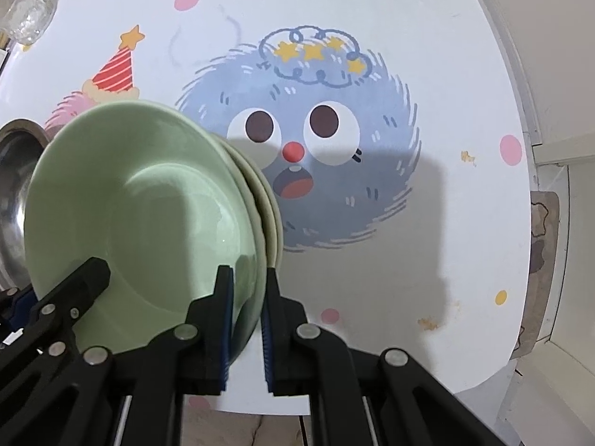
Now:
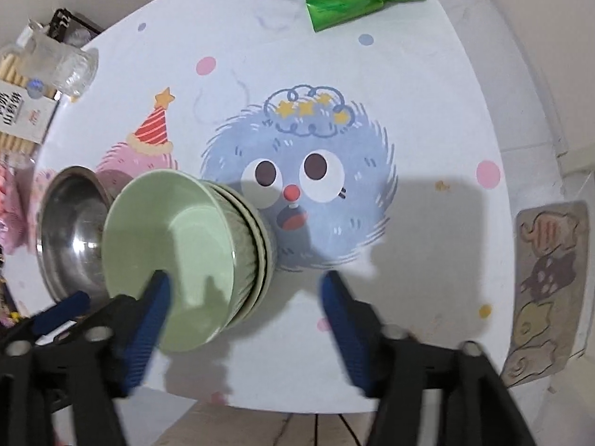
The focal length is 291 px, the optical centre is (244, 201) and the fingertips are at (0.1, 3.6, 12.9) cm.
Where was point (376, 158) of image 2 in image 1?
[397, 118]
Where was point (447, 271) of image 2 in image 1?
[469, 252]
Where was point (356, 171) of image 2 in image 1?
[374, 130]
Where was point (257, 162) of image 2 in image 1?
[249, 112]
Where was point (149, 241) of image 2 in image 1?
[96, 200]
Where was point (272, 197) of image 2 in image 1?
[267, 156]
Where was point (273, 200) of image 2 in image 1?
[269, 160]
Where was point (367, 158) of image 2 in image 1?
[386, 116]
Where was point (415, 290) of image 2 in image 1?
[436, 273]
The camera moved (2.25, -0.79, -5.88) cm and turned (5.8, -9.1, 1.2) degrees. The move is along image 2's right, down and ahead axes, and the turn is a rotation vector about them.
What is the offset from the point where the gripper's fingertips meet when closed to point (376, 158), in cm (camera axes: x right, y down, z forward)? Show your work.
Same point in image 1: (397, 118)
Lens distortion: too large to triangulate
Estimated depth ≈ 21.9 cm
Right of the camera ≈ 10.8 cm
Down from the camera ≈ -3.5 cm
From the fingertips = (right, down, depth) − fingertips = (10.8, -3.5, 21.9) − (0.1, 3.6, 12.9) = (10.7, -7.1, 9.0) cm
Between the fingers? no
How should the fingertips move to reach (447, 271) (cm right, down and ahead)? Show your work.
Same point in image 1: (469, 252)
Lens distortion: too large to triangulate
Estimated depth ≈ 18.9 cm
Right of the camera ≈ 16.5 cm
Down from the camera ≈ 5.6 cm
From the fingertips = (right, down, depth) − fingertips = (16.5, 5.6, 18.9) − (0.1, 3.6, 12.9) = (16.4, 2.0, 6.0) cm
Between the fingers? no
